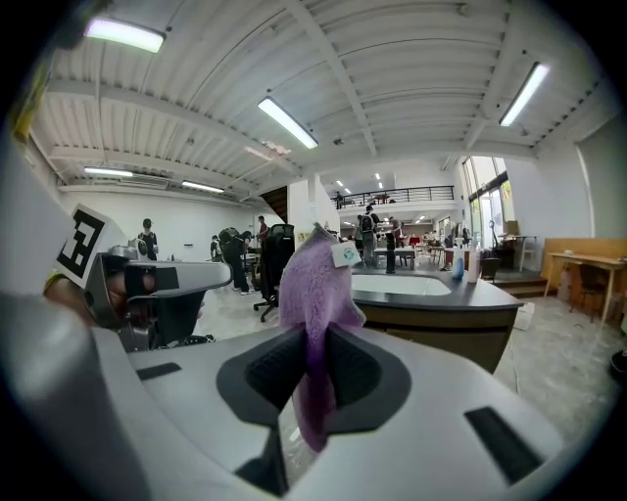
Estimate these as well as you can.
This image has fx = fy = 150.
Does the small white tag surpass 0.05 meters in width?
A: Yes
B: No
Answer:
B
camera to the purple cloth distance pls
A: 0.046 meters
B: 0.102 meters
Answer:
B
